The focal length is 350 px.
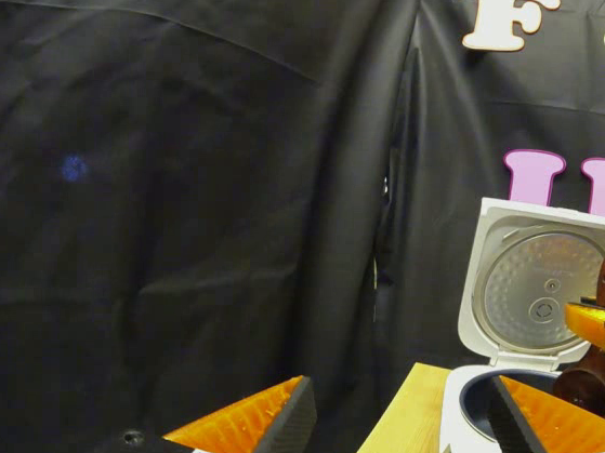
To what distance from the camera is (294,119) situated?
1.899 ft

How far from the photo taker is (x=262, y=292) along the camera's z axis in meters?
0.577

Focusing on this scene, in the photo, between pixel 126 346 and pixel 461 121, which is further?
pixel 461 121

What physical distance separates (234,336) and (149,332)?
0.155 m

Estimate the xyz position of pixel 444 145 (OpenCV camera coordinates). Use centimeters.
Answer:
(34.4, -23.5, 78.9)

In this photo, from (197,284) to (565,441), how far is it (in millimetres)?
473

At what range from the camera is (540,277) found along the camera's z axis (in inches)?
13.53

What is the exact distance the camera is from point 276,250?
594mm

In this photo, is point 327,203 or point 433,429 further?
point 327,203

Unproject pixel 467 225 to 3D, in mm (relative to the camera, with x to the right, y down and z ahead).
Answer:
(392, -4, 763)

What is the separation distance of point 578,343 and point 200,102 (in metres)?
0.615

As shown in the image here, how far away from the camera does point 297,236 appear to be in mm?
630

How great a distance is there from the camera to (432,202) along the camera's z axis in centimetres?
77.7

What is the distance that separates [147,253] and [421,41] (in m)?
0.907

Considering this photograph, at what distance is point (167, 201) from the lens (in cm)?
42.5

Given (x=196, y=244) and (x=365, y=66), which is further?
(x=365, y=66)

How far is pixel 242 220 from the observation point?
530 millimetres
